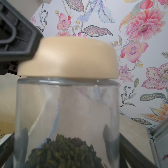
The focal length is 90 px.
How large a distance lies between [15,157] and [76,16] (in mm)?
612

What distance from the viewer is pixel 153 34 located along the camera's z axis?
0.476m

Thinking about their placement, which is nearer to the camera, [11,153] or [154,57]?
[11,153]

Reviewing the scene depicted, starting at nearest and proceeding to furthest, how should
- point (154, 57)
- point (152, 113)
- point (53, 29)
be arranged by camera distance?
point (154, 57), point (53, 29), point (152, 113)

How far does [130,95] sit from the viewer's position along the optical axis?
62.5 cm

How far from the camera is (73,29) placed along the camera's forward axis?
0.553 meters

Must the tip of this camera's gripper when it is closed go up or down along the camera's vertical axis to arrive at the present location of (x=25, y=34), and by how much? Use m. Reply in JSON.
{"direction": "up", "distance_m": 0.076}

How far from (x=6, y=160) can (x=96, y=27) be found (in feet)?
1.904

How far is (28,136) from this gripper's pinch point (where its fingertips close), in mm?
45

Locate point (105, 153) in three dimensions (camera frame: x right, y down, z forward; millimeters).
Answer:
(14, 44, 69)

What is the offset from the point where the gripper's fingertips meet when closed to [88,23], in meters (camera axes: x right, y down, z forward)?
(0.041, -0.355, 0.424)

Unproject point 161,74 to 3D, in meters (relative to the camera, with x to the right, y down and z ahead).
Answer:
(0.361, -0.045, 0.535)

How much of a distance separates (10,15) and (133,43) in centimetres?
55.6

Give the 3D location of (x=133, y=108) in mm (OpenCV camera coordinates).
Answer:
(294, 140, 657)

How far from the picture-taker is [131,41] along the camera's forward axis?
1.665 feet

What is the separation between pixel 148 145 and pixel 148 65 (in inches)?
15.15

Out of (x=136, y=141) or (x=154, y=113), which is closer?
(x=136, y=141)

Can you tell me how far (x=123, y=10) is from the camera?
1.514 feet

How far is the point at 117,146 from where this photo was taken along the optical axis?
2.99 inches

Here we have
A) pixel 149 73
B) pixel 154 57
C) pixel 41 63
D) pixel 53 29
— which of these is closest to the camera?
pixel 41 63

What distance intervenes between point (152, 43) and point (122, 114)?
0.417 meters

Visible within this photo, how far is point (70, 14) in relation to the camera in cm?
52.2

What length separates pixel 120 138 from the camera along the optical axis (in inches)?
3.09

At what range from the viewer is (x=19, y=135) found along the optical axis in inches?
2.35

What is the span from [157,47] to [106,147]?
0.558 metres

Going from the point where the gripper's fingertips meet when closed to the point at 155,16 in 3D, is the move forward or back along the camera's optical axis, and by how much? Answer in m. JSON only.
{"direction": "forward", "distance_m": 0.353}
